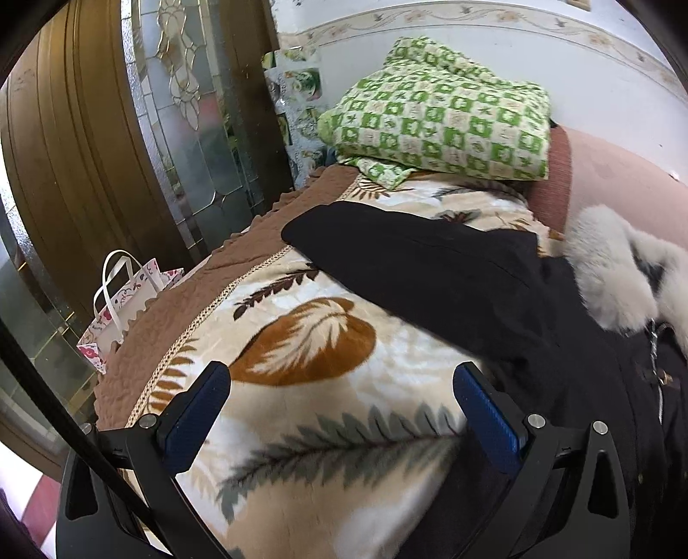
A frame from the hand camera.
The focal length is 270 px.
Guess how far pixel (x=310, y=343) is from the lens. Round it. Approximately 10 in
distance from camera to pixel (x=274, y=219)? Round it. Approximately 20 in
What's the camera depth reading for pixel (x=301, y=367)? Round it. Approximately 10 in
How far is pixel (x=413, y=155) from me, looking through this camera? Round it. Approximately 19 in
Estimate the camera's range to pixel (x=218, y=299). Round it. Approximately 14 in
